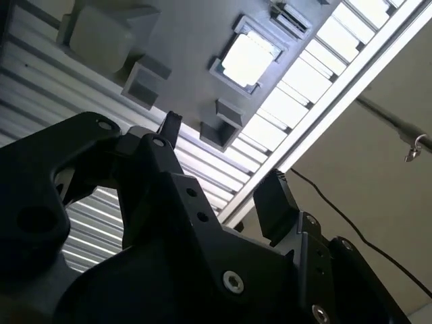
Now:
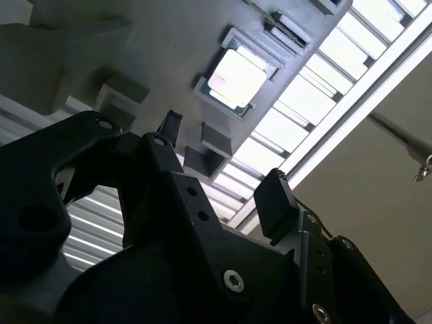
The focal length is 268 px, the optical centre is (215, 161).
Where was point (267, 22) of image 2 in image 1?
[273, 11]
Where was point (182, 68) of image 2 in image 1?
[200, 51]
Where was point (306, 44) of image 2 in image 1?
[306, 29]
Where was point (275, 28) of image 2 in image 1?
[280, 15]
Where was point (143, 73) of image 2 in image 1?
[166, 55]
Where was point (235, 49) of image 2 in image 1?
[246, 34]
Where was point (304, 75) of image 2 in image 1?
[304, 58]
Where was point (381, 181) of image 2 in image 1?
[378, 175]
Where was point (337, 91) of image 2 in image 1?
[333, 73]
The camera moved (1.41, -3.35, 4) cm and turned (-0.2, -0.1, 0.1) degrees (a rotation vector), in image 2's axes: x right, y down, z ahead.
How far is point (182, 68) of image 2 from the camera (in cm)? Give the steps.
In image 1: (200, 51)
Lens distortion: small
With the camera's turn undone = (200, 51) rotated by (0.2, 0.1, -0.1) degrees = (200, 50)
Shift in x = 200 - 182 = 18 px
Pixels from centre = 200 - 215 = -15 px
Depth = (focal length * move right - pixels from centre * move ahead) / shift = (268 * 1.41 - (-15) * 4) / 18 = (377.88 - (-60)) / 18 = 437.88 / 18 = 24.3 cm
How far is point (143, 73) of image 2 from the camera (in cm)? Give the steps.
In image 1: (166, 55)
Lens distortion: small
With the camera's turn undone = (166, 55) rotated by (0.2, 0.1, -0.1) degrees = (166, 54)
Shift in x = 166 - 143 = 23 px
Pixels from centre = 166 - 215 = -49 px
Depth = (focal length * move right - pixels from centre * move ahead) / shift = (268 * 1.41 - (-49) * 4) / 23 = (377.88 - (-196)) / 23 = 573.88 / 23 = 25.0 cm
